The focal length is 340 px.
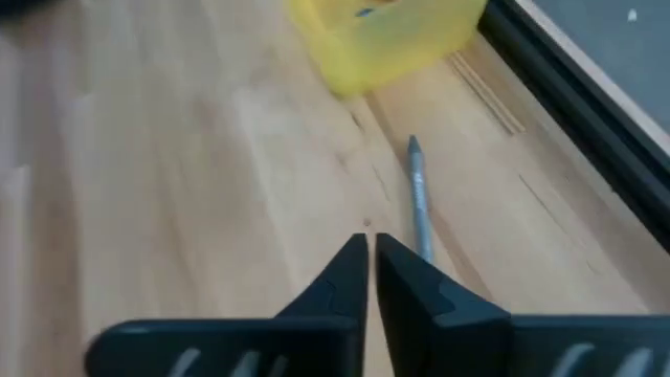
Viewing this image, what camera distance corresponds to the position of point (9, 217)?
0.258 m

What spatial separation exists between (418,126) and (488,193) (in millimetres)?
62

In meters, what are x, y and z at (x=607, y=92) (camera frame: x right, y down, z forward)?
(0.153, -0.055, 0.194)

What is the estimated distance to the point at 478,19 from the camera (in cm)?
24.2

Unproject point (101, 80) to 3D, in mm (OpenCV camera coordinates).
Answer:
(-216, -97, 301)

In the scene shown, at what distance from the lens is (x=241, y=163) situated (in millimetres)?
239

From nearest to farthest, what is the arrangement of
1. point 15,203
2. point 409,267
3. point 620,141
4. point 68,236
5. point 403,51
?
point 409,267 < point 620,141 < point 403,51 < point 68,236 < point 15,203

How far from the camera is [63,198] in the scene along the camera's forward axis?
0.256 metres

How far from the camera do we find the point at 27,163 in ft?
0.907

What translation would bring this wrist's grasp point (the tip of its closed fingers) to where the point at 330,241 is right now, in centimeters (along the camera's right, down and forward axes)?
(-1.8, 1.3, 9.7)

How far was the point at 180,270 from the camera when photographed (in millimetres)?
215

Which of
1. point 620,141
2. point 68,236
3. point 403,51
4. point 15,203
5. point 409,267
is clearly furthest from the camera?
point 15,203

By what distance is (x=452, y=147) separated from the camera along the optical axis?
215mm

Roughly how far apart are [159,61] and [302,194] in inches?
7.60

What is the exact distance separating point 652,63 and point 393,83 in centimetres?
15.8

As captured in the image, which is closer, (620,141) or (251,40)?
(620,141)

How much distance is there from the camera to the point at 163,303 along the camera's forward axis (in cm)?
20.9

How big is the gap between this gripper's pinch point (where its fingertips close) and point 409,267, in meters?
0.030

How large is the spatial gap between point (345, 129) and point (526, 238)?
129 mm

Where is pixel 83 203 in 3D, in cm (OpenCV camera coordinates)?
(-19.3, 1.1, 25.0)

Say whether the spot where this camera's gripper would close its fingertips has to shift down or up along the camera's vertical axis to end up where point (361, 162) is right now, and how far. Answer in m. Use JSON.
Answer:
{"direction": "up", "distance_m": 0.035}

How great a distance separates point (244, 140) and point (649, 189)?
243 millimetres

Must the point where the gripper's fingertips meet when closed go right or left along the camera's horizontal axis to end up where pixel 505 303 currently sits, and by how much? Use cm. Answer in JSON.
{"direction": "right", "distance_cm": 7.4}

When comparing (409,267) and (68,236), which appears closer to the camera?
(409,267)

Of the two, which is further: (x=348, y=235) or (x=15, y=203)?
(x=15, y=203)

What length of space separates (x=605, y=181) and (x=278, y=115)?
21.0cm

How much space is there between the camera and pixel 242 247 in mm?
214
